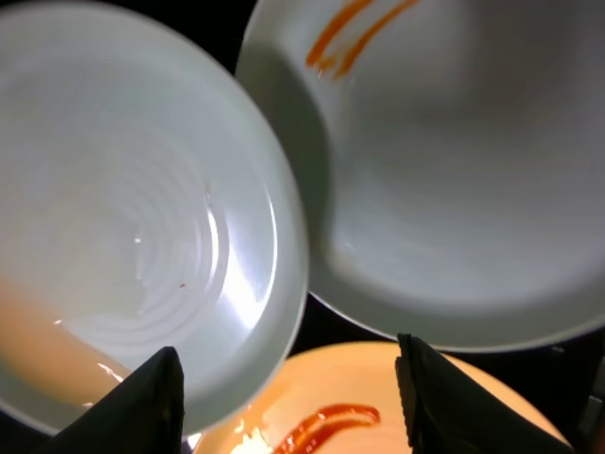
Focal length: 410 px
> With a tolerance of 3.2 cm, is the gripper pointed at the smeared yellow plate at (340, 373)?
No.
> For this image, determine the depth of the smeared yellow plate.
19.2 cm.
